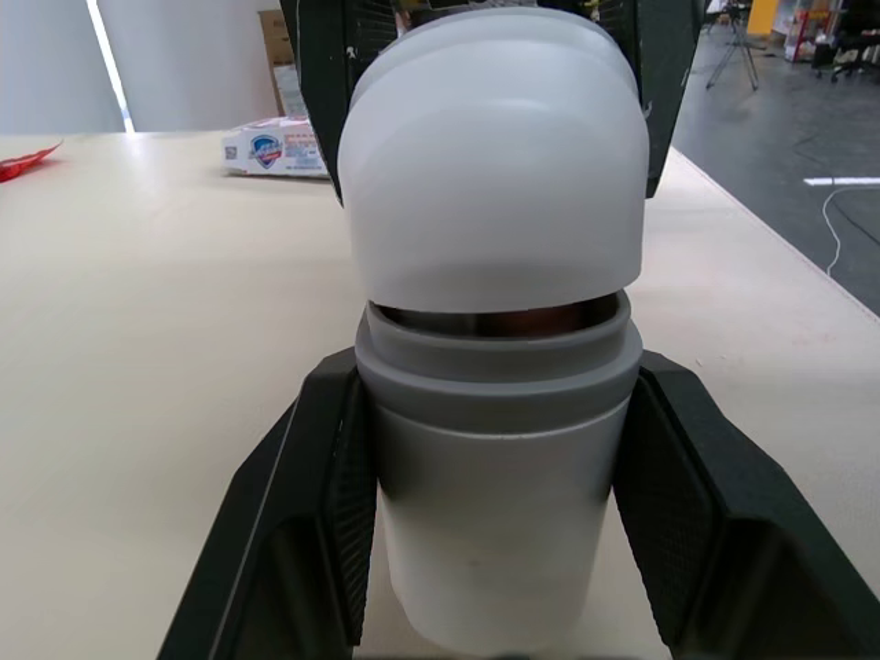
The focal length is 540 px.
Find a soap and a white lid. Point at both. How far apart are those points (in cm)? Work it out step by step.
Soap: pixel (282, 147), depth: about 41.0 cm
White lid: pixel (495, 167), depth: about 6.1 cm
Difference across the image: about 17.5 cm
Depth difference = 41.0 - 6.1 = 34.9 cm
Total distance = sqrt(difference across the image^2 + depth difference^2) = sqrt(17.5^2 + 34.9^2) = 39.0 cm
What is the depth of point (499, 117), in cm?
6.3
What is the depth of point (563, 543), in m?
0.08
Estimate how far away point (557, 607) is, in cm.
9.1
